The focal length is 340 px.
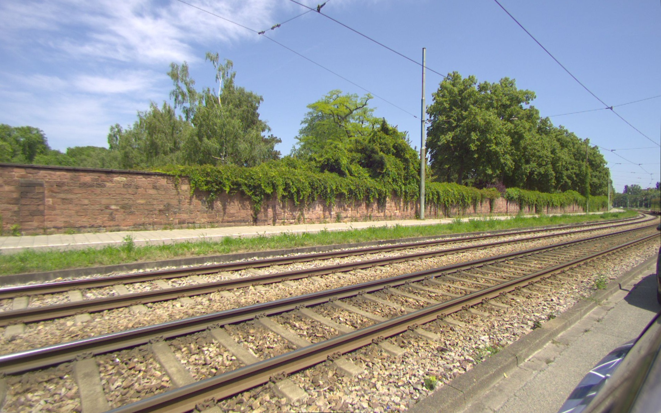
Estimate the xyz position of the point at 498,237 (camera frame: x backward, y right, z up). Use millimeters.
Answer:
(-15309, 7715, -1531)

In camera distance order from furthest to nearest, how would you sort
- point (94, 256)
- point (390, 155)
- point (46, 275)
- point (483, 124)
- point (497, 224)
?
1. point (483, 124)
2. point (390, 155)
3. point (497, 224)
4. point (94, 256)
5. point (46, 275)

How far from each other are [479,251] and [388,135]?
44.0 ft

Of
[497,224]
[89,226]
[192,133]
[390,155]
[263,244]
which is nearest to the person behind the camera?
[263,244]

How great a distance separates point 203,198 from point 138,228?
258 cm

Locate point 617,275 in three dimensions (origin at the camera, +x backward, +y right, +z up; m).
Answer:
(-7.09, 6.05, -1.47)

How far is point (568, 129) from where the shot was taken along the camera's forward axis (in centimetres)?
6082

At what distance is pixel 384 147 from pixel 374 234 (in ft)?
35.9

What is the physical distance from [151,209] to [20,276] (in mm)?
6917

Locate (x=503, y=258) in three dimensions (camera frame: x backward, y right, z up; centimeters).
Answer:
(-939, 488, -148)

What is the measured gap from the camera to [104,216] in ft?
38.5

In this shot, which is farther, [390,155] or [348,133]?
[348,133]

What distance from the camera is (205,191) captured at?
45.8 ft

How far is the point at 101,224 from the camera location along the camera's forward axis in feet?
38.3

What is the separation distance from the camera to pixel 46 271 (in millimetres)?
6141

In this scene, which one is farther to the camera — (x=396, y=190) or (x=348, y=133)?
(x=348, y=133)

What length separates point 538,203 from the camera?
4274 cm

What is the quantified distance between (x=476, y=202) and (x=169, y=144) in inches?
1275

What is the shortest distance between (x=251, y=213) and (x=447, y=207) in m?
17.5

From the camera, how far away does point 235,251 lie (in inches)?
342

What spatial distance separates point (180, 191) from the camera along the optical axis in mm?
13278

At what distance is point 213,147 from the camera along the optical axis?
93.2 feet
